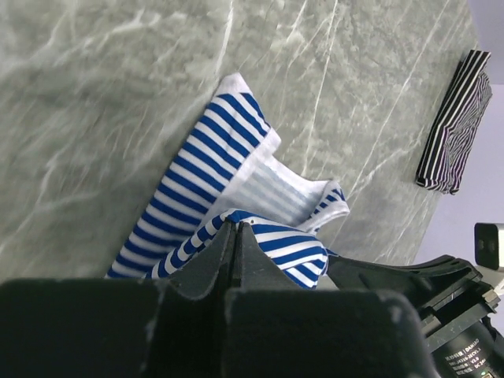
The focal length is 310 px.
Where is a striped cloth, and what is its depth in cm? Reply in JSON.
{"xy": [439, 171], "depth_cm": 48.2}
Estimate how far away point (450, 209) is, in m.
0.655
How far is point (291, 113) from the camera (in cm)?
25.0
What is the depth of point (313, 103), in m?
0.265
